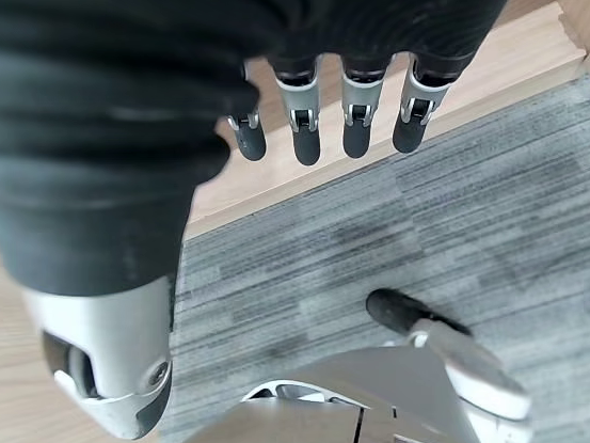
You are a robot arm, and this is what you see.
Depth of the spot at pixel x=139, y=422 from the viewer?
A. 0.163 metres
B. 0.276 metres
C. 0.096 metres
C. 0.096 metres
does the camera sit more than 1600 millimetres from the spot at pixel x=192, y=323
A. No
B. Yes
A. No
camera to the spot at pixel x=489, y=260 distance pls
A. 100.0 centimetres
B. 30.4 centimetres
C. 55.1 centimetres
C. 55.1 centimetres
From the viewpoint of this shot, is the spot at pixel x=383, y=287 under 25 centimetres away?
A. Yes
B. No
B. No
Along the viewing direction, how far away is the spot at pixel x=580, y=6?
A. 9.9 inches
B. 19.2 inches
B. 19.2 inches
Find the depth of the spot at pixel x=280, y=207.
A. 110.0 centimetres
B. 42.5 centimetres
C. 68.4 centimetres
C. 68.4 centimetres
